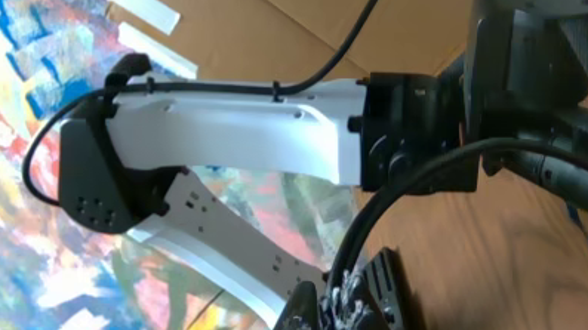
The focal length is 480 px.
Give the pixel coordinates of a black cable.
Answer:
[431, 166]

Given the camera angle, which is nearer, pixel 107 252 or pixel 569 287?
pixel 569 287

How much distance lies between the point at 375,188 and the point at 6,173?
1.093 m

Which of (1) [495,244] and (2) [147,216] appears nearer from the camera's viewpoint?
(2) [147,216]

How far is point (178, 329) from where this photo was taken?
4.447 feet

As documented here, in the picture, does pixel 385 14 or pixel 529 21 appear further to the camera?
pixel 385 14

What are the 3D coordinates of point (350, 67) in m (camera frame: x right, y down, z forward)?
(0.116, -0.200, 0.969)

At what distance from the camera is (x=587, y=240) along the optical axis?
444 mm

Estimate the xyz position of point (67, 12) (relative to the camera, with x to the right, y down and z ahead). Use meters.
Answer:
(-0.452, -0.306, 0.967)

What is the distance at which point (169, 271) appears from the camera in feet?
4.131

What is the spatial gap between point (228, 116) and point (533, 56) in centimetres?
18.3

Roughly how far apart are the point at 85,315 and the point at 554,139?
4.419ft

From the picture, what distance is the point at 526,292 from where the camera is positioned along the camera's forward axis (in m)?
0.476

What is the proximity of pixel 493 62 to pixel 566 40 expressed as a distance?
38 millimetres

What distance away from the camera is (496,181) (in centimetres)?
60.7

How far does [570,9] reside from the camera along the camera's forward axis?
0.231m

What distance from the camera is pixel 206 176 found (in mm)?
1139

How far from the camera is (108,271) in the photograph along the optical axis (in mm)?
1271
